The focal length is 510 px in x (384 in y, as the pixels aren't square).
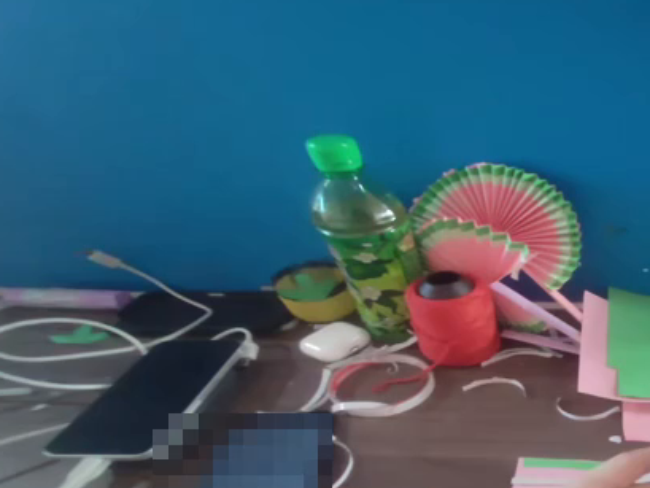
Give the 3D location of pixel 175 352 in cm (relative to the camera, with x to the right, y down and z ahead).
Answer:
(-11.9, 11.8, 49.8)

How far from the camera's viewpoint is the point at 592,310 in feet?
1.278

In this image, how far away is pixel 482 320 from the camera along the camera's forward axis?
39.6 centimetres

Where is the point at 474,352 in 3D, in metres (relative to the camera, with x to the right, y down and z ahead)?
(0.104, 0.103, 0.402)

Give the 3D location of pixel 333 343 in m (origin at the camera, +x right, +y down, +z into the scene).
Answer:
(-0.001, 0.106, 0.473)

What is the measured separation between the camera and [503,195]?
408 millimetres

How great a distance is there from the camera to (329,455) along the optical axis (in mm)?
356

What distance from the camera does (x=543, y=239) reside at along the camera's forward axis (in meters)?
0.404

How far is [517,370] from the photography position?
0.391 metres

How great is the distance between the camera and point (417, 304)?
40.3 cm

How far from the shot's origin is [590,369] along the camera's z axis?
0.328 metres

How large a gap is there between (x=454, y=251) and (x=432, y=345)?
0.330ft

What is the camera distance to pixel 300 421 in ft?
1.286
